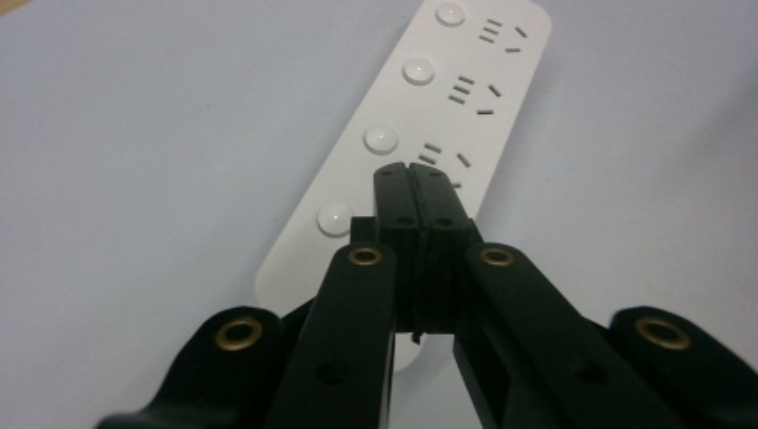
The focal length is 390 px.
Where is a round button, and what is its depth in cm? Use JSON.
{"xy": [335, 213], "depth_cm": 15.7}
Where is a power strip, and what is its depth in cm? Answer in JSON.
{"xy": [440, 104], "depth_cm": 18.1}
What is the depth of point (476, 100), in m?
0.182
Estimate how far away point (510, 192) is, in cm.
19.9
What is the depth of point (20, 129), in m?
0.202
